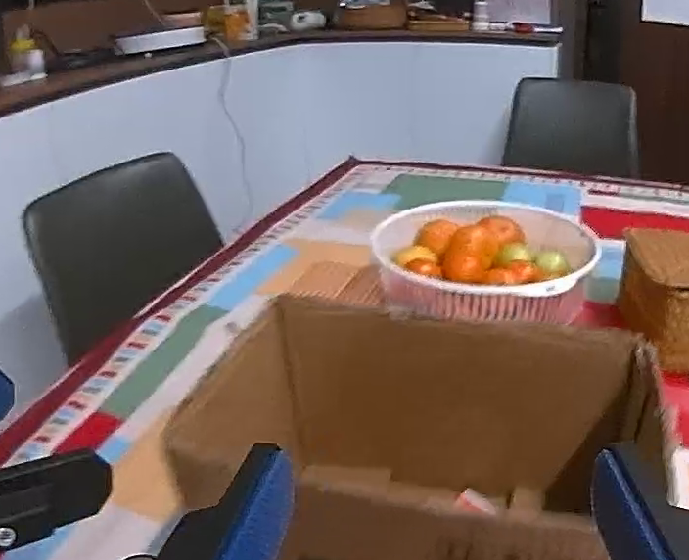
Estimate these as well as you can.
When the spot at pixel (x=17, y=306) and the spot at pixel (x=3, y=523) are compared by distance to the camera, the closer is the spot at pixel (x=3, y=523).
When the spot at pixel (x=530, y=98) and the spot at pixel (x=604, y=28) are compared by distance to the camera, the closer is the spot at pixel (x=530, y=98).
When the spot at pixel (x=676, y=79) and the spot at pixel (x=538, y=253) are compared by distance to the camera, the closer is the spot at pixel (x=538, y=253).
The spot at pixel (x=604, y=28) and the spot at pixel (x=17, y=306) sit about 2.16 metres from each other.
